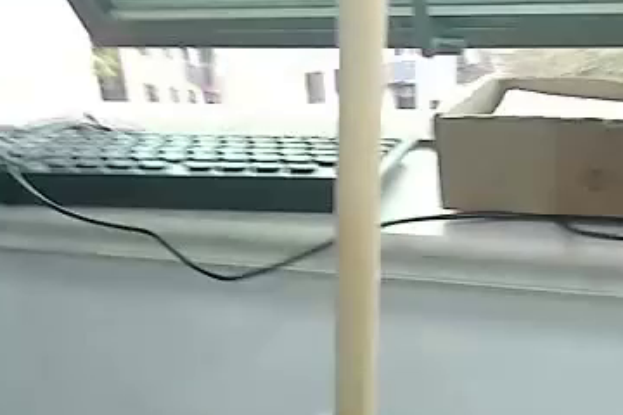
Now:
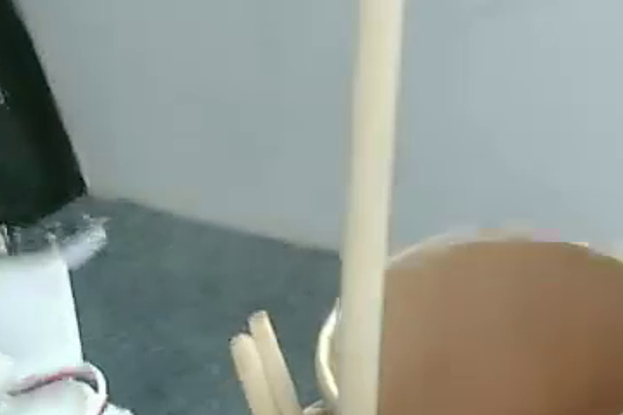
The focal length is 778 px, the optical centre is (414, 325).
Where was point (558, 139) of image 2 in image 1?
out of view
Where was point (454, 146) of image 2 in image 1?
out of view
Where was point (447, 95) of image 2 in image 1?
[198, 405]
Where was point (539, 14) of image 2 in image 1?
[260, 351]
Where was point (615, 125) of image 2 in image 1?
out of view
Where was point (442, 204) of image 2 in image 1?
out of view
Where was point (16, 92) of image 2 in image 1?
out of view
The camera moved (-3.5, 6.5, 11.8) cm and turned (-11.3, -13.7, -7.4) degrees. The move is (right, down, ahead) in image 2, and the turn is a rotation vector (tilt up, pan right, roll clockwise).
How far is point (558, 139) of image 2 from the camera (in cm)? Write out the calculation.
Same point in image 1: out of view, so can't triangulate
Depth ~ 41.9 cm
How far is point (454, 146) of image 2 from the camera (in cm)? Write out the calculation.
Same point in image 1: out of view, so can't triangulate
Depth ~ 45.8 cm
